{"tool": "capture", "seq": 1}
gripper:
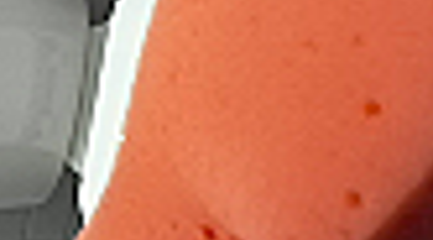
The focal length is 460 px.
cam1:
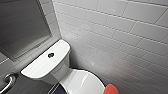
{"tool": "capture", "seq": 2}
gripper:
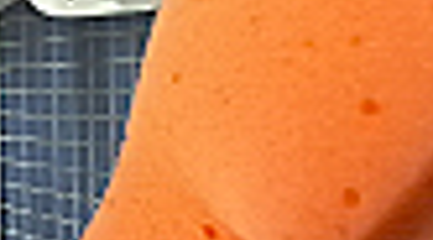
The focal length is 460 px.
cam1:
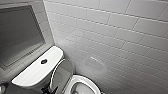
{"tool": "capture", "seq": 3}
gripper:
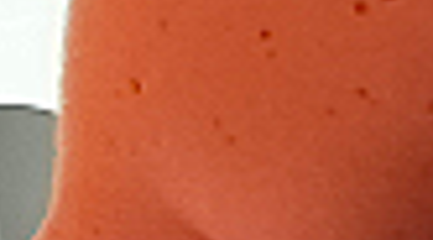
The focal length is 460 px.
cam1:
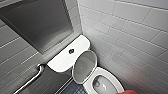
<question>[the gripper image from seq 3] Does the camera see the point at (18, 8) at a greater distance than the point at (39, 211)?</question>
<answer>No.</answer>
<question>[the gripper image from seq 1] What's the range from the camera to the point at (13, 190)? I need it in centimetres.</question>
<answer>Roughly 64.3 cm.</answer>
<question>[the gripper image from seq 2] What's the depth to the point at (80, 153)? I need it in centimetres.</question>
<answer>Roughly 87.9 cm.</answer>
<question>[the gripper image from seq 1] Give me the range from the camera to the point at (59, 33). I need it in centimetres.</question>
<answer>Roughly 61.8 cm.</answer>
